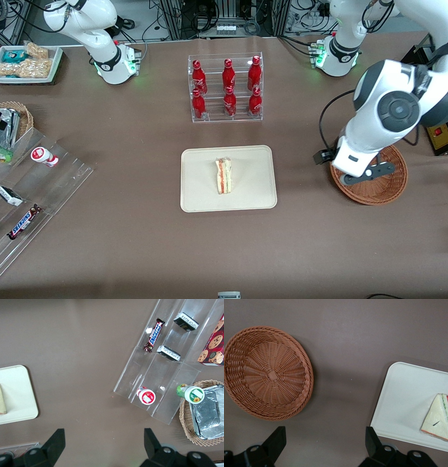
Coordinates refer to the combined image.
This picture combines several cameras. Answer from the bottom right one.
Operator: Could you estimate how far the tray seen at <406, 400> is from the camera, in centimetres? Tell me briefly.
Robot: The z-distance from the camera to the tray seen at <406, 400> is 44.8 centimetres.
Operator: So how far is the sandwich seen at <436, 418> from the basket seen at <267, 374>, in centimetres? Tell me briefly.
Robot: The sandwich seen at <436, 418> and the basket seen at <267, 374> are 58.3 centimetres apart.
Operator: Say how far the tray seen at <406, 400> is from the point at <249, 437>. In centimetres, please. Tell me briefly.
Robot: The 3D distance between the tray seen at <406, 400> and the point at <249, 437> comes to 60.6 centimetres.
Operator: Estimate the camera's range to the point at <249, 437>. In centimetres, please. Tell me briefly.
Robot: The estimated depth of the point at <249, 437> from the camera is 54.0 centimetres.
